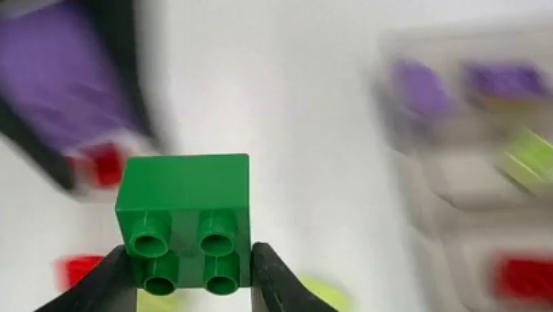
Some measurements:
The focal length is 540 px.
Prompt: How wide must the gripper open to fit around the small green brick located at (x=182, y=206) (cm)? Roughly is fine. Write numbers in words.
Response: Three centimetres

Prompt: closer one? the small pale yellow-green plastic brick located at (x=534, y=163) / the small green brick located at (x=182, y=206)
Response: The small green brick

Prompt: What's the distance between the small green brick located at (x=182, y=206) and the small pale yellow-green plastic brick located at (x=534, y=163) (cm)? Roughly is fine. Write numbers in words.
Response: Thirty-eight centimetres

